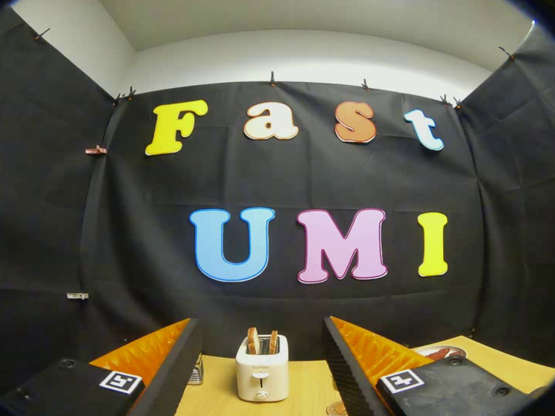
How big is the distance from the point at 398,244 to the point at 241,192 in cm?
64.8

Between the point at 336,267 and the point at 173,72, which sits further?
the point at 173,72

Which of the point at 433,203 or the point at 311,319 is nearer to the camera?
the point at 311,319

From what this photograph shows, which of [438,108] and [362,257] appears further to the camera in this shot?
[438,108]

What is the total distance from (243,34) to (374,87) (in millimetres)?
1032

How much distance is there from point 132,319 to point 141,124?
98.1 cm

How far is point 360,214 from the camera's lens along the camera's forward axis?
0.912 metres

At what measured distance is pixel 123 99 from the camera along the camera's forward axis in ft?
3.503

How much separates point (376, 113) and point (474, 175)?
66.3 centimetres

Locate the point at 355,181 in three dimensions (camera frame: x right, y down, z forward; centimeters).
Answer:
(30.8, -12.0, 95.8)

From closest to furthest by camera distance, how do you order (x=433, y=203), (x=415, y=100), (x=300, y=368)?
(x=300, y=368)
(x=433, y=203)
(x=415, y=100)

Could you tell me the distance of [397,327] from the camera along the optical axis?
80.1 centimetres

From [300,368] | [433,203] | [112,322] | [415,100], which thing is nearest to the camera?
[300,368]

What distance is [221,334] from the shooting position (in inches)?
29.83

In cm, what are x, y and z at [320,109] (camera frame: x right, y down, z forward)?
(19.9, -52.0, 106.7)

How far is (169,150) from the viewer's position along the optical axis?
96.4 centimetres

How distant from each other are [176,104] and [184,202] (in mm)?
590

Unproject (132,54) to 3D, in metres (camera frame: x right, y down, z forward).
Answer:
(-1.057, -1.341, 1.289)

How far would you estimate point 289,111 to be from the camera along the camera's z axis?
1.054 m

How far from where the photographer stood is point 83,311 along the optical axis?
0.688 metres

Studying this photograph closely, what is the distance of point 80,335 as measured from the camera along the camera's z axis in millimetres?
615

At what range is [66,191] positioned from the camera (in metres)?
0.731

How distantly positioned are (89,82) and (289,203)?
3.890 feet
